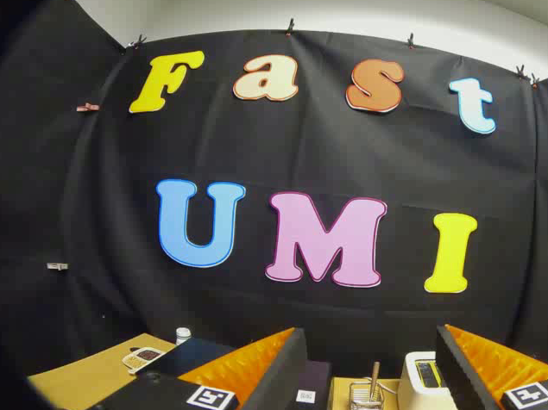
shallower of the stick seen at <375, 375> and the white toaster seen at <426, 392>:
the white toaster
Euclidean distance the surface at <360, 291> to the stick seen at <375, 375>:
32.5 cm
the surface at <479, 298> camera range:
71.2 cm
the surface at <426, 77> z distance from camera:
82.6 cm
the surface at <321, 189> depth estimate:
85.1 cm
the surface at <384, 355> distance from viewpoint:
75.4 cm
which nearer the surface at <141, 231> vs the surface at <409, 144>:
the surface at <409, 144>
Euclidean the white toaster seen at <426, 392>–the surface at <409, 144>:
80.8 cm
